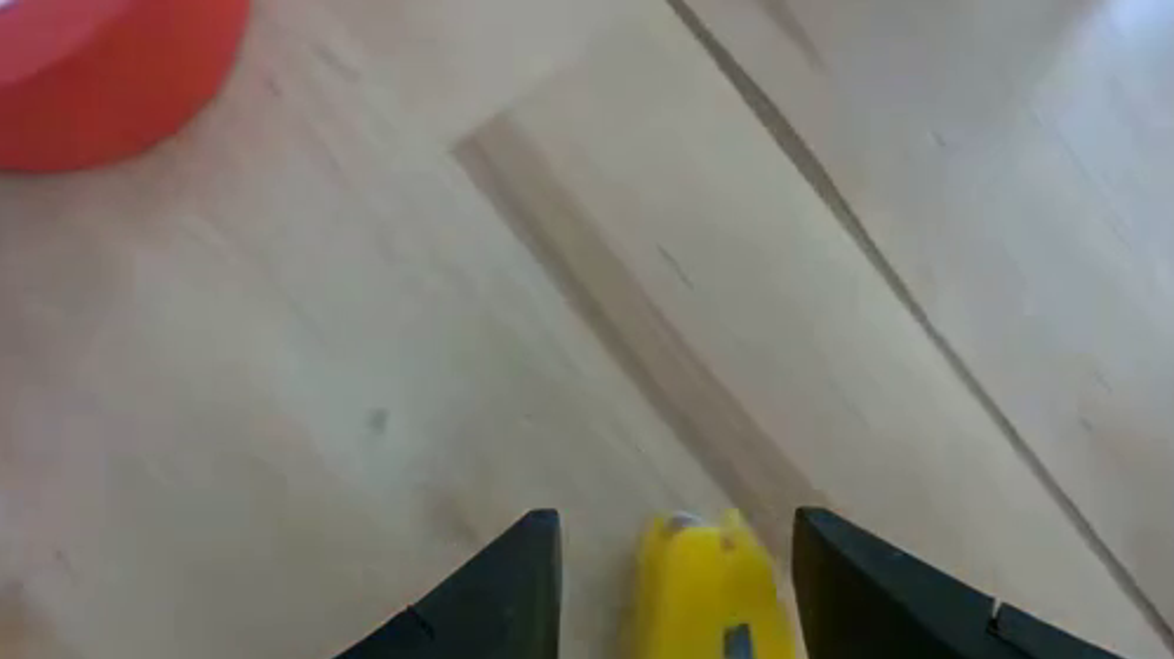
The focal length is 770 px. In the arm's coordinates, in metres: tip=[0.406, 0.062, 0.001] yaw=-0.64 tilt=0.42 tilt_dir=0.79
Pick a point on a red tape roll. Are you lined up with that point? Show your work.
Red tape roll: pixel (38, 85)
Spot straight below the gripper: (687, 547)
Offset right in the picture: about -0.082 m
Offset up in the picture: about 0.058 m
Picture right, in the arm's axes = (cos(yaw), sin(yaw)) = (cos(-0.64), sin(-0.64)) = (0.802, -0.597)
Picture up, in the arm's axes = (-sin(yaw), cos(yaw)) = (0.597, 0.802)
Move = offset right * picture right + offset up * picture up = -0.082 * (0.802, -0.597) + 0.058 * (0.597, 0.802) = (-0.031, 0.095) m
Goal = tip + move = (0.406, 0.062) + (-0.031, 0.095) = (0.375, 0.157) m
Distance to move = sqrt((-0.031)^2 + 0.095^2) = 0.100 m
Lined up (within 0.02 m)? 0.100 >= 0.02, so no
